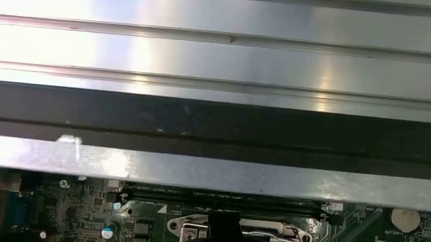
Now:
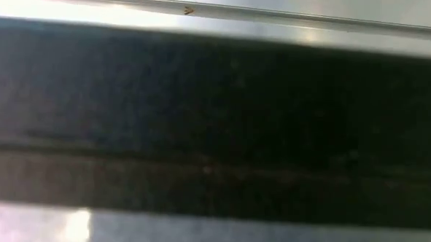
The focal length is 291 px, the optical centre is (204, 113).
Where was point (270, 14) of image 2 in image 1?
[300, 43]
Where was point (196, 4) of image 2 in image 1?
[236, 35]
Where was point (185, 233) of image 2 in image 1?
hidden
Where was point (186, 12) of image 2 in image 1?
[231, 41]
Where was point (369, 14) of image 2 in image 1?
[386, 42]
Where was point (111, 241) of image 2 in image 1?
hidden
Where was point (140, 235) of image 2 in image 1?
hidden
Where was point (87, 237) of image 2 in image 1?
hidden
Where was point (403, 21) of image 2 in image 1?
[417, 49]
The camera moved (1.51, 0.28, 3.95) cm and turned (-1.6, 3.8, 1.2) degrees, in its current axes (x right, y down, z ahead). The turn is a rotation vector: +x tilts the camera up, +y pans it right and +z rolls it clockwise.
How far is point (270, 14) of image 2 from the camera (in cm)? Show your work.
Match in image 1: (300, 43)
Lens distortion: small
Corrected for the turn = (300, 43) rotated by (1.6, -3.8, -1.2) degrees = (278, 34)
Shift in y = 34 − 14 = 20 px
Pixels from centre = 34 − 113 = -79 px
Depth = (focal length × move down − pixels from centre × move ahead) / shift = (291 × 0.28 − (-79) × 3.95) / 20 = (81.48 − (-312.05)) / 20 = 393.53 / 20 = 19.7 cm
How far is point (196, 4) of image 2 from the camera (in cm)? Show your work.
Match in image 1: (236, 35)
Lens distortion: small
Corrected for the turn = (236, 35) rotated by (1.6, -3.8, -1.2) degrees = (215, 26)
Shift in y = 26 − 4 = 22 px
Pixels from centre = 26 − 113 = -87 px
Depth = (focal length × move down − pixels from centre × move ahead) / shift = (291 × 0.28 − (-87) × 3.95) / 22 = (81.48 − (-343.65)) / 22 = 425.13 / 22 = 19.3 cm
